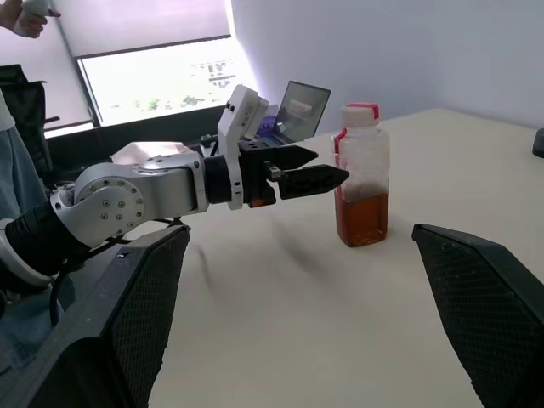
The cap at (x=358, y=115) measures 2.5 centimeters across.
